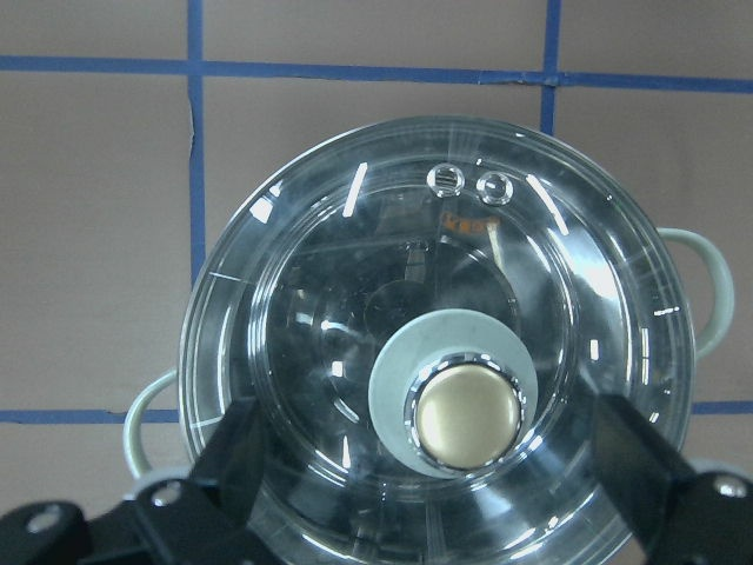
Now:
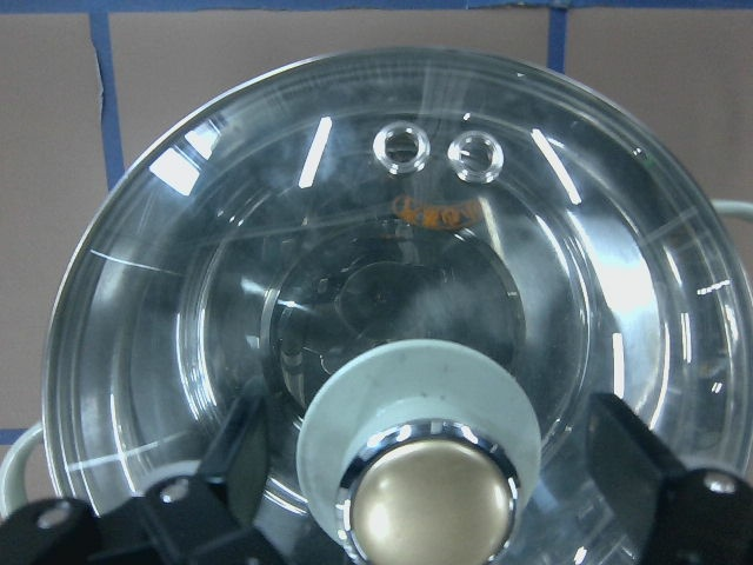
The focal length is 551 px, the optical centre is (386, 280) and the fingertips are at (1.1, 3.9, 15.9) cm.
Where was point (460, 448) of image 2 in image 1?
[485, 371]
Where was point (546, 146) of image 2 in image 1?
[538, 186]
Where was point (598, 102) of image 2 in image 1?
[578, 157]
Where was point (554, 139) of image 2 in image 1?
[545, 180]
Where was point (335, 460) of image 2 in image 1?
[397, 392]
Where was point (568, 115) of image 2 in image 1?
[556, 164]
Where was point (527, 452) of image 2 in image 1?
[530, 391]
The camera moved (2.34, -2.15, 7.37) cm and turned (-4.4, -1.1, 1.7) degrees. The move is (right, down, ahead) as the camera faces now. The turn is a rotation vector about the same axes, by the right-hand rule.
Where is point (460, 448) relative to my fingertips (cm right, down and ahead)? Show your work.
In image 1: (485, 371)
Lens distortion: small
Corrected for the turn = (485, 371) rotated by (4.4, 1.1, -1.7) degrees = (497, 325)
Disparity in y = 325 - 448 = -123 px
Pixels from centre = 325 - 280 = 45 px
Depth = (focal length * move down - pixels from centre * move ahead) / disparity = (551 * (-2.15) - 45 * 7.37) / (-123) = (-1184.65 - 331.65) / (-123) = -1516.3 / (-123) = 12.3 cm
Right of the camera = (x - centre x) * depth / focal length = (460 - 386) * 12.3 / 551 = 1.7 cm
Down from the camera = (y - centre y) * depth / focal length = (448 - 280) * 12.3 / 551 = 3.8 cm
Offset = (right, down, depth) - fingertips = (1.7, 3.8, 12.3) - (1.1, 3.9, 15.9) = (0.6, -0.1, -3.6) cm
Between the fingers? maybe
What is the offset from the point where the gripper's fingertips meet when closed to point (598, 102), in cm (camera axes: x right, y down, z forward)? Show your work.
In image 1: (578, 157)
Lens distortion: small
Corrected for the turn = (578, 157) rotated by (4.4, 1.1, -1.7) degrees = (590, 105)
Disparity in x = 590 - 598 = -8 px, too small to triangulate
Estimated depth ≈ 16.5 cm
Right of the camera = (x - centre x) * depth / focal length = (598 - 386) * 16.5 / 551 = 6.3 cm
Down from the camera = (y - centre y) * depth / focal length = (102 - 280) * 16.5 / 551 = -5.3 cm
Offset = (right, down, depth) - fingertips = (6.3, -5.3, 16.5) - (1.1, 3.9, 15.9) = (5.2, -9.2, 0.6) cm
Between the fingers? no
